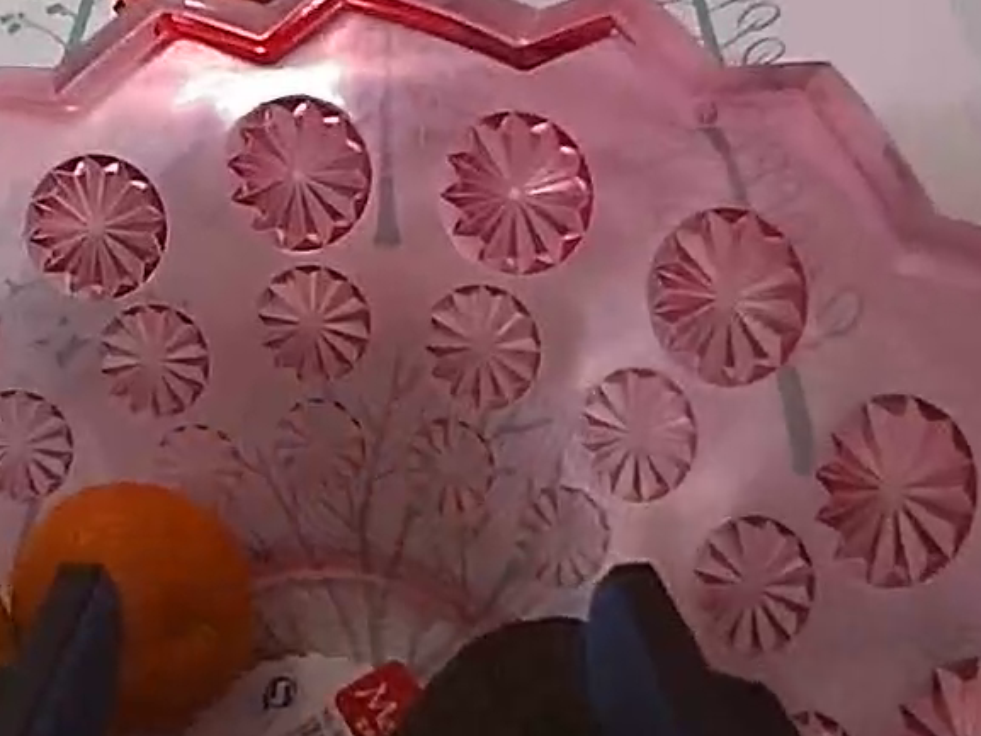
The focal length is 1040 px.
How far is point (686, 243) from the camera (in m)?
0.171
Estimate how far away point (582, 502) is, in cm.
18.6
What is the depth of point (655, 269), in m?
0.175
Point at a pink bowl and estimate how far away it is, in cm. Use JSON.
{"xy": [478, 298], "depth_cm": 19.6}
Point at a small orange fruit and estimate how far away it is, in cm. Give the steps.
Pixel: (175, 566)
Opposite edges: (51, 506), (228, 684)
Apparent size = sqrt((228 - 51)**2 + (684 - 506)**2) = 251 px
True size ~ 4.5 cm
Distance = focal length * true size / apparent size = 1040 * 4.5 / 251 = 18.6 cm
